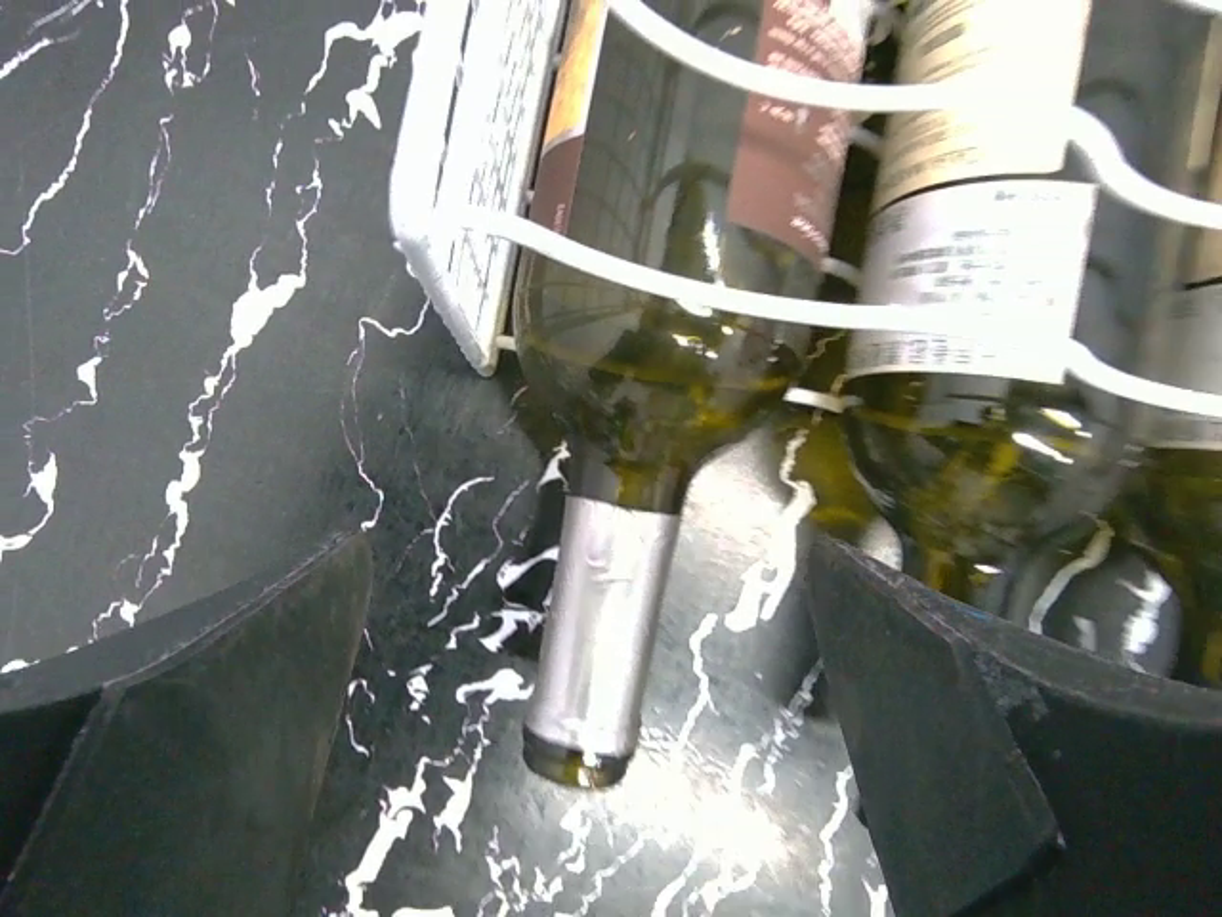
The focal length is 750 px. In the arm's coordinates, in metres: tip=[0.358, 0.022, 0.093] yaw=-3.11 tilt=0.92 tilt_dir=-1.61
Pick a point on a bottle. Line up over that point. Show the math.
Bottle: at (982, 449)
Spot straight below the gripper: (577, 547)
Offset right in the picture ≈ 0.096 m
Offset up in the picture ≈ 0.024 m
Picture right, in the arm's axes = (cos(yaw), sin(yaw)) = (cos(-3.11), sin(-3.11)) = (-1.000, -0.032)
Picture up, in the arm's axes = (-sin(yaw), cos(yaw)) = (0.032, -1.000)
Move = offset right · picture right + offset up · picture up = 0.096 · (-1.000, -0.032) + 0.024 · (0.032, -1.000) = (-0.095, -0.027) m
New position = tip + move = (0.358, 0.022) + (-0.095, -0.027) = (0.263, -0.005) m
Length of the move = √((-0.095)² + (-0.027)²) = 0.099 m
Lined up to begin with (within 0.02 m)? 0.099 ≥ 0.02, so no
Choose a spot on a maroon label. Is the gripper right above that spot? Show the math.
Maroon label: at (787, 172)
Spot straight below the gripper: (577, 547)
Offset right in the picture ≈ 0.043 m
Offset up in the picture ≈ 0.083 m
Picture right, in the arm's axes = (cos(yaw), sin(yaw)) = (cos(-3.11), sin(-3.11)) = (-1.000, -0.032)
Picture up, in the arm's axes = (-sin(yaw), cos(yaw)) = (0.032, -1.000)
Move = offset right · picture right + offset up · picture up = 0.043 · (-1.000, -0.032) + 0.083 · (0.032, -1.000) = (-0.040, -0.084) m
New position = tip + move = (0.358, 0.022) + (-0.040, -0.084) = (0.318, -0.062) m
Length of the move = √((-0.040)² + (-0.084)²) = 0.093 m
Lined up (within 0.02 m)? 0.093 ≥ 0.02, so no
